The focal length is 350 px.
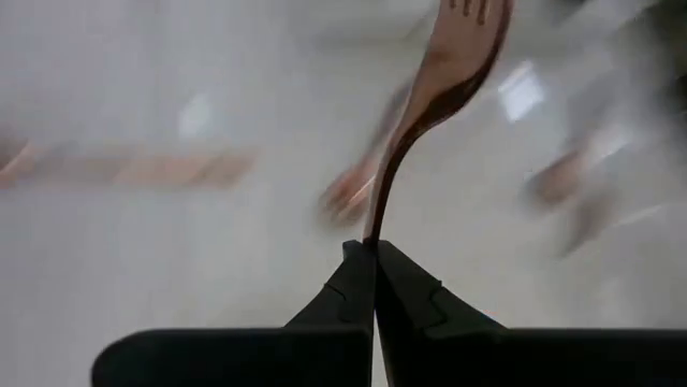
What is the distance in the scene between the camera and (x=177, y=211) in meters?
0.242

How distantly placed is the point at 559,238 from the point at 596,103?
0.566 ft

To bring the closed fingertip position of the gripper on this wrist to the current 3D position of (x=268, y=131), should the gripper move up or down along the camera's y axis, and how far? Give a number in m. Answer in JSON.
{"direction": "up", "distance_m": 0.071}

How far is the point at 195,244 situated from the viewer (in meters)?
0.238

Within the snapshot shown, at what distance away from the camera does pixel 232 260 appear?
241mm

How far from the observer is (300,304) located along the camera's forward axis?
9.60 inches

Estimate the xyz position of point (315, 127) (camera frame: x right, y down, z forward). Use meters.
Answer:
(-0.026, -0.057, 0.287)

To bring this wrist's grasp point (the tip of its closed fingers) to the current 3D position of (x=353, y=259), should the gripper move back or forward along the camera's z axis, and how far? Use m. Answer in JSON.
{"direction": "back", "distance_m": 0.021}

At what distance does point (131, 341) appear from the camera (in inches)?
1.36

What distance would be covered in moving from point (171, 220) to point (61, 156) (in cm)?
8.4

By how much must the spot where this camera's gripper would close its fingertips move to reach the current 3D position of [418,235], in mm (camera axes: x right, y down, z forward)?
(48, 12, 172)

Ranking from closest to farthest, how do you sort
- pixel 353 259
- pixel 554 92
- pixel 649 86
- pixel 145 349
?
pixel 145 349 → pixel 353 259 → pixel 554 92 → pixel 649 86

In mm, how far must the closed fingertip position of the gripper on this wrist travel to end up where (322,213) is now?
160

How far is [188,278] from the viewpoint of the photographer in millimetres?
231

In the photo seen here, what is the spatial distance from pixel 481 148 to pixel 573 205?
106 millimetres

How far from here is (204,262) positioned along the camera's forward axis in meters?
0.236

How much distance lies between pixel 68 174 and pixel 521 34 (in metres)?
0.439

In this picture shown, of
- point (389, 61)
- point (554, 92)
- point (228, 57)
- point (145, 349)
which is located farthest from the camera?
point (554, 92)

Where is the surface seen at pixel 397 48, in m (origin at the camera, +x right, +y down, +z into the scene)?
(0.049, -0.142, 0.332)

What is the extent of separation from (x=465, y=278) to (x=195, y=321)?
202 millimetres

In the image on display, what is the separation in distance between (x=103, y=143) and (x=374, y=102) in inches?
8.31

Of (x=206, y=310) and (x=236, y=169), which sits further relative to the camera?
(x=236, y=169)

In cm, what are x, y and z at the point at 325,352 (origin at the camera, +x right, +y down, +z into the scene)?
(-0.2, 1.6, 3.5)

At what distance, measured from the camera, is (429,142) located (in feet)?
1.017

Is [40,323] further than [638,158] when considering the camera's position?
No

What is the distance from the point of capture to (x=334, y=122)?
0.960 feet

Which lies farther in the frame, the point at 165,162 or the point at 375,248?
the point at 165,162
